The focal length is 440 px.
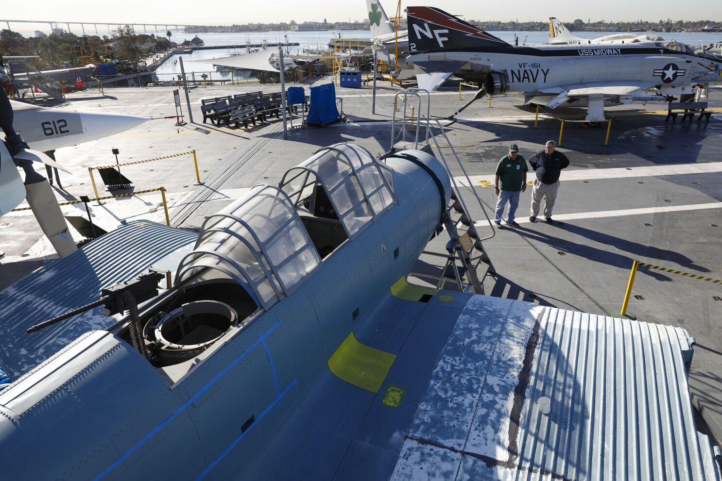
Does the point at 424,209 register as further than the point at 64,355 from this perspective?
Yes

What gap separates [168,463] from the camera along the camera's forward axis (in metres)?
3.33

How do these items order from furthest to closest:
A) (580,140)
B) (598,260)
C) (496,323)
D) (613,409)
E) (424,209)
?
(580,140) > (598,260) > (424,209) > (496,323) > (613,409)

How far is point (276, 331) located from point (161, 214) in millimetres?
9961

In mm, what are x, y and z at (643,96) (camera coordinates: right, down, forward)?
(13770, -7045, 21531)

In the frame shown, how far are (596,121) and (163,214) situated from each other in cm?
1985

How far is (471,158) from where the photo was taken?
1775 cm

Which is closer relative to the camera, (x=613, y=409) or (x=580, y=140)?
(x=613, y=409)

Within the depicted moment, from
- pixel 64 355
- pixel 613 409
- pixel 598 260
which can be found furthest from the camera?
pixel 598 260

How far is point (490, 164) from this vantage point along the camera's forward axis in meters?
16.9

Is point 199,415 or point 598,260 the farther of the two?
point 598,260

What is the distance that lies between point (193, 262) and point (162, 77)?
77.3 meters

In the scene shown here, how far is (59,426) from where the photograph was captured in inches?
113

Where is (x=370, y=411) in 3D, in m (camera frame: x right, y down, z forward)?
(0.11, 1.88, 4.84)

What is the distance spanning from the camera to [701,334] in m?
7.60

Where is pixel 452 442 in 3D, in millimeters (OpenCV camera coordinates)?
(911, 2015, 4387)

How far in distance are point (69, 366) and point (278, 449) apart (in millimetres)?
2095

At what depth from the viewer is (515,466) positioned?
406 cm

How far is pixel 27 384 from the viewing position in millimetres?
3043

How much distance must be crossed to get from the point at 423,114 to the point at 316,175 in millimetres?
18272

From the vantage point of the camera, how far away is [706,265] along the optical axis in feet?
32.0

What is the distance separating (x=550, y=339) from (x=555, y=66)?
21.3 m

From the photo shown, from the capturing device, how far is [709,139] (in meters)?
19.9
